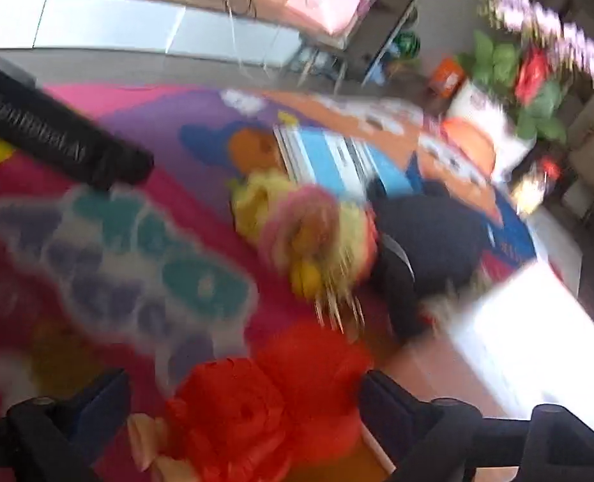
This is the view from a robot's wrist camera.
is the camera less than 150 mm away from the red doll at pixel 257,428
Answer:
yes
Give me the difference in range between the surface at 308,80 and the surface at 31,186, the first being farther. Use millimeters. Answer in a sentence.
Answer:
Depth difference is 2096 mm.
Identify whichever of the white box at pixel 550,357 and the surface at 306,6 lies farther from the camera. Answer in a sentence.
Answer:
The more distant is the surface at 306,6.
Based on this photo, what's the distance between the surface at 308,80 and the surface at 31,186, in millimeters? Answer in a sentence.
Answer:
My estimate is 2245 mm.
Tell me the distance between the camera and the surface at 5,251. Use millimeters. Tell me briefly.
Answer:
Estimated at 180 mm.
Camera distance of the surface at 574,429, in millimeters? Tell me briefly.
Answer:
About 78 mm.
distance from camera to the surface at 584,377, in millimeters? Tell me briefly.
Answer:
Depth: 302 mm.
